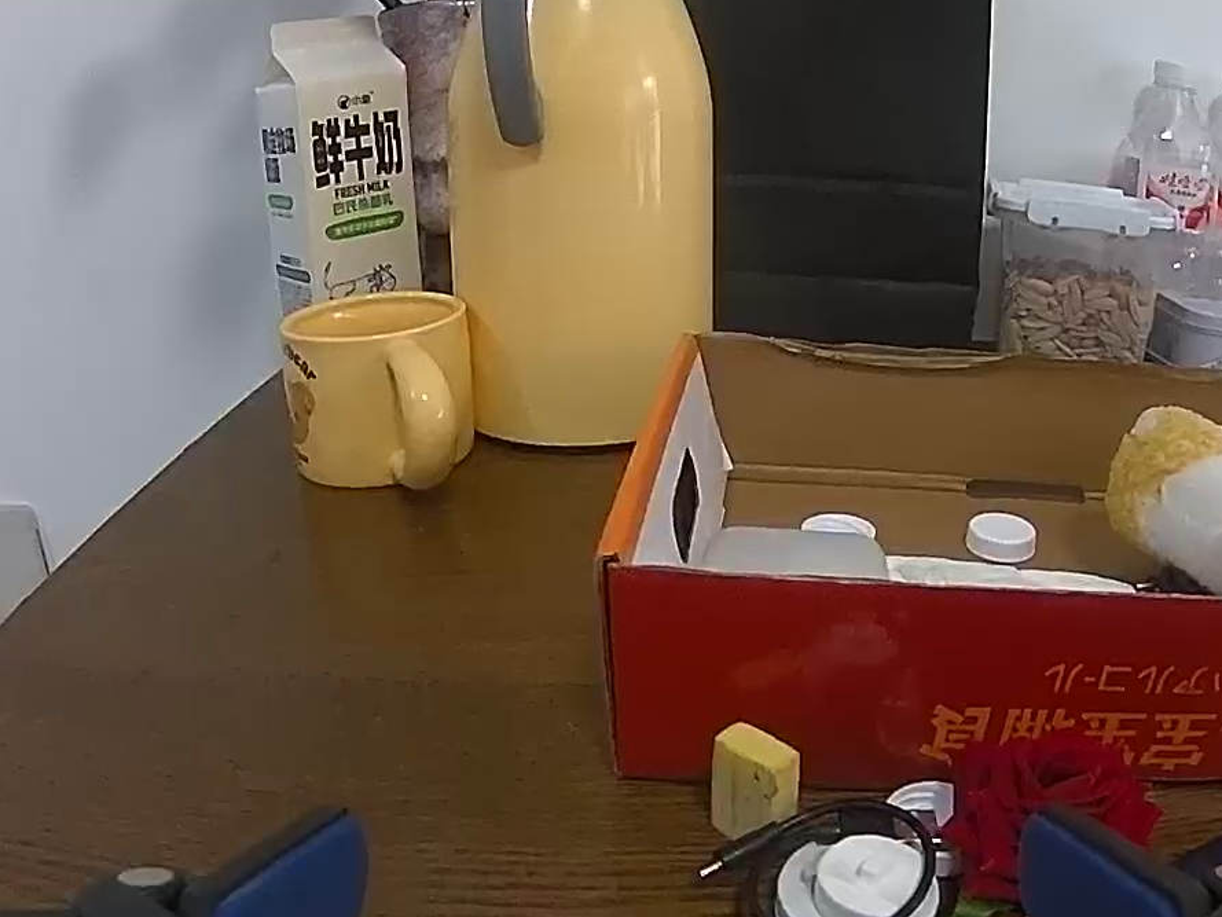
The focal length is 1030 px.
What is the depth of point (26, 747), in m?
0.295
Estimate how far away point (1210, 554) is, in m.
0.326
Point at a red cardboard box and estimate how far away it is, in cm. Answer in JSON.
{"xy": [881, 675], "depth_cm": 26.5}
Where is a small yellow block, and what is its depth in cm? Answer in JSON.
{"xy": [752, 769], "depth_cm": 25.5}
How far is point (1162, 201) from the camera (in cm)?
63.3
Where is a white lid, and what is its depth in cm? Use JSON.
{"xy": [995, 532], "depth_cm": 41.8}
